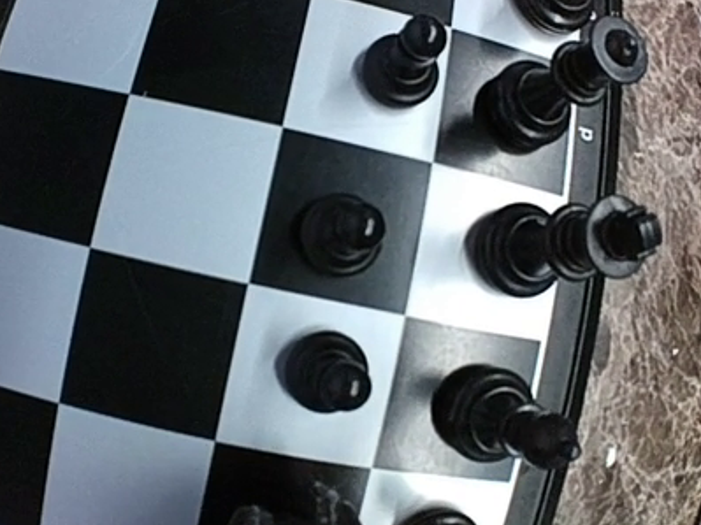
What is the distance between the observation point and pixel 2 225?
105mm

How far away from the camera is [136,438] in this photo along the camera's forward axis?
4.28 inches

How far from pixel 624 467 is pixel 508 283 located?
0.243ft

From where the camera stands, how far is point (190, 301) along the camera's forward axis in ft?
0.366

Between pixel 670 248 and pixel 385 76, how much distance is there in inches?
3.81

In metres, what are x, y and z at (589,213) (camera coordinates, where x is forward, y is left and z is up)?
(0.089, -0.037, 0.007)

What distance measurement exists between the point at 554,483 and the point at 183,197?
0.333 feet

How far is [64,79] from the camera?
10.8cm

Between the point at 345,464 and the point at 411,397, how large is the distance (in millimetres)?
19

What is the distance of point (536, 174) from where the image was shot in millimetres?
127

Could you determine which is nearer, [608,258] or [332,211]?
[608,258]

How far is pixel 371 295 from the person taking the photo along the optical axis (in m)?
0.119

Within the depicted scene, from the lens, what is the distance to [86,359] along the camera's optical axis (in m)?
0.107

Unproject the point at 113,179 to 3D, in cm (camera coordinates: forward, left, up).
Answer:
(10.9, 4.6, 1.6)

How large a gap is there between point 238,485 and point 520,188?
0.276 ft

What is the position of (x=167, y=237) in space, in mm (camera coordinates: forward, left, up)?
(111, 35, 4)

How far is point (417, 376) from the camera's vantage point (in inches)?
4.71

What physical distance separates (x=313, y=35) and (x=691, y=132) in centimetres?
11.6

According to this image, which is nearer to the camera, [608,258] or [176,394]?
[608,258]

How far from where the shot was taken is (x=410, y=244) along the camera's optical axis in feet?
0.395

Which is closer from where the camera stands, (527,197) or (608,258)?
(608,258)
